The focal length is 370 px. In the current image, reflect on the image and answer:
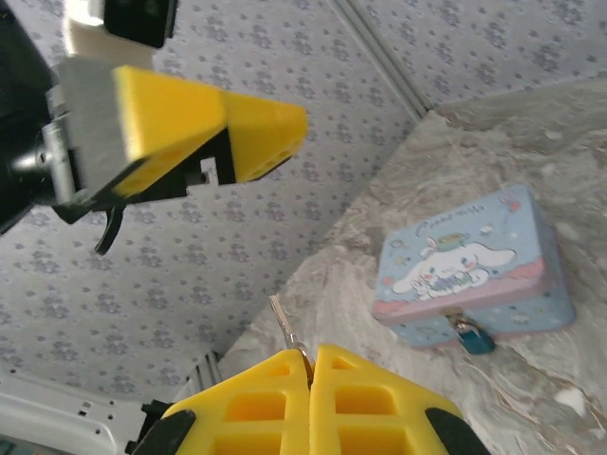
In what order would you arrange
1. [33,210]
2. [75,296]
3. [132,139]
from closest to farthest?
[132,139], [33,210], [75,296]

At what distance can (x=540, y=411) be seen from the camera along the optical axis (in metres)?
0.300

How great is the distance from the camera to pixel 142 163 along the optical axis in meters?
0.142

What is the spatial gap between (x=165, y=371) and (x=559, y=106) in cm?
84.3

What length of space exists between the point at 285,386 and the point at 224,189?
699 millimetres

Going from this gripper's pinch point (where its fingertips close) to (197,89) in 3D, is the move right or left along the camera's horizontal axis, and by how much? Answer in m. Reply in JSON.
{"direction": "left", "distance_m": 0.042}

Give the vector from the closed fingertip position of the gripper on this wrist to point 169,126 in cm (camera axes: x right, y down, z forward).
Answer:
(-5.2, -7.4, 4.6)

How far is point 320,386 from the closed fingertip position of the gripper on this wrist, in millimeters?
22

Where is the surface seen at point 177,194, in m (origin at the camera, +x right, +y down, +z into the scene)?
(-0.076, -0.020, 0.221)

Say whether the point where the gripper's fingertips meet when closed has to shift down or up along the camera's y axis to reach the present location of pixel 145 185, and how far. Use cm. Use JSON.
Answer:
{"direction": "up", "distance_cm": 5.5}

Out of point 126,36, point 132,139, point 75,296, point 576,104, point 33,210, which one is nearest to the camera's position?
point 132,139

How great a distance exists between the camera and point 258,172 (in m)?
0.237

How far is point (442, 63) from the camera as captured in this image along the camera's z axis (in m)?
0.731

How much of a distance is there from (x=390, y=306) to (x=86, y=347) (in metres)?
0.604

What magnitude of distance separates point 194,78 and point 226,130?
21.04 inches

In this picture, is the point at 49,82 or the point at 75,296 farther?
the point at 75,296

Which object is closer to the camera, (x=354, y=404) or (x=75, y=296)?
(x=354, y=404)

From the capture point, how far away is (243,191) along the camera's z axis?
0.762 meters

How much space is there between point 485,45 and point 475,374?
1.807 ft

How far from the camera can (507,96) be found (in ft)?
2.110

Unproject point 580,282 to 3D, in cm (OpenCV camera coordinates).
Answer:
(26.0, 5.1, 34.6)

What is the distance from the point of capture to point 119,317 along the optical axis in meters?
0.709

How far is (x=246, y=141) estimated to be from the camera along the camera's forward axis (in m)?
0.228

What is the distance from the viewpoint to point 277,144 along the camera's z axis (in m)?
0.218

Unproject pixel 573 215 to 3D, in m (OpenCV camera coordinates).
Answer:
(0.292, -0.013, 0.398)

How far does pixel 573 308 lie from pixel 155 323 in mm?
689

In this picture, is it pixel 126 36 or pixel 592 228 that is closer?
pixel 126 36
